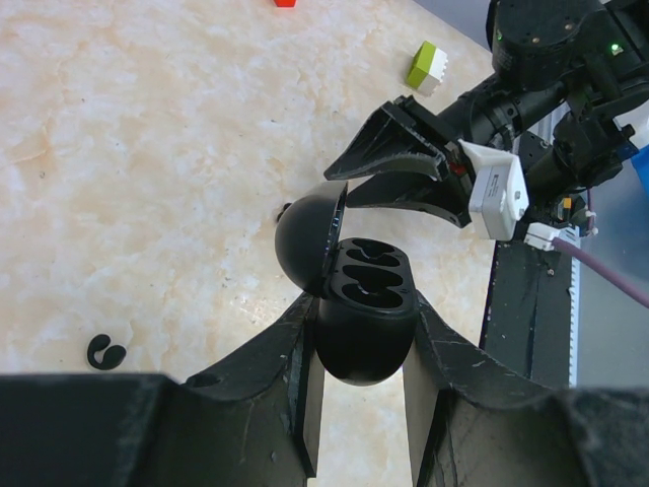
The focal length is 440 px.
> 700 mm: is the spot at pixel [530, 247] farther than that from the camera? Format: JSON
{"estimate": false}
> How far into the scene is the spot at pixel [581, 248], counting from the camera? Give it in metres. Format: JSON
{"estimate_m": 0.577}
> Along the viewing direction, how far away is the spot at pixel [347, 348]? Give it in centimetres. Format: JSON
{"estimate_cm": 10.0}
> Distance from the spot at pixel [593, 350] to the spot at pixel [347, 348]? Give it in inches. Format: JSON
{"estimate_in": 20.8}
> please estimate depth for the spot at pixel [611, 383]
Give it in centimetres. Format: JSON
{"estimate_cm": 49.2}
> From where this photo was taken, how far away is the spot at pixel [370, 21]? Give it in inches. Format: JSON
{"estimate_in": 24.9}
